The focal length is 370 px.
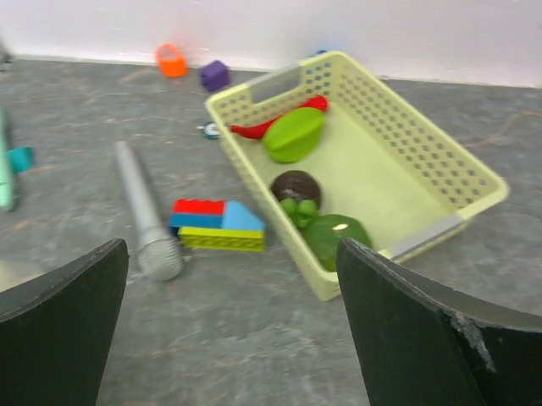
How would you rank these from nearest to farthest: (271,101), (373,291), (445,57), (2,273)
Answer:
(373,291) → (2,273) → (271,101) → (445,57)

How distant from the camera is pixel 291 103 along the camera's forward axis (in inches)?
21.24

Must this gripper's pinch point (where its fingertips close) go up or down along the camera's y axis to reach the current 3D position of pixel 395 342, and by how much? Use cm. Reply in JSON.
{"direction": "down", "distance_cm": 1.9}

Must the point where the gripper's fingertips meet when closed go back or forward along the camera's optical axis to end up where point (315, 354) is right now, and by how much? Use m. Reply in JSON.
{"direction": "forward", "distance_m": 0.217}

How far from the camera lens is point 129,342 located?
374 mm

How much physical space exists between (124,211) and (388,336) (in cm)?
43.5

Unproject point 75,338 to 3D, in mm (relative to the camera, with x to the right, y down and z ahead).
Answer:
(-54, 37, 95)

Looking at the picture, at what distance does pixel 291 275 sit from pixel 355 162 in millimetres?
185

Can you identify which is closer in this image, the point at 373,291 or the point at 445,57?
the point at 373,291

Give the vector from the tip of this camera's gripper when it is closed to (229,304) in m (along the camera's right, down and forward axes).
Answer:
(-0.029, 0.093, 0.248)

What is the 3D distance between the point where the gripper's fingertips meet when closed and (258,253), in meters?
0.286

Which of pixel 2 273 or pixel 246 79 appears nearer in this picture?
pixel 2 273

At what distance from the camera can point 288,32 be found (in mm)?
607

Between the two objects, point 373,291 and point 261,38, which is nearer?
point 373,291

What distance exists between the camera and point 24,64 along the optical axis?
692mm

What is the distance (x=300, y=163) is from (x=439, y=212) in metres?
0.180

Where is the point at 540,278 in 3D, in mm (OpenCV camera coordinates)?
(279, 79, 407)

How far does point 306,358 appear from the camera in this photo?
36.3cm

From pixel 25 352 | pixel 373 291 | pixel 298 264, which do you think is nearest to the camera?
pixel 25 352

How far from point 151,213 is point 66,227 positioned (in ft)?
0.437

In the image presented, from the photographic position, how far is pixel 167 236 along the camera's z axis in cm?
40.1

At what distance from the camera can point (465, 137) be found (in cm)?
52.8

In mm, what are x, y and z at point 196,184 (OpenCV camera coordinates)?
(-103, -25, 495)

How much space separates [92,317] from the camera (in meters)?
0.107

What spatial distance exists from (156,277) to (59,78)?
0.497m

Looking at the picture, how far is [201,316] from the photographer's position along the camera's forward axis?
389 millimetres

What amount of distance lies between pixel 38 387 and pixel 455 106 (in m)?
0.612
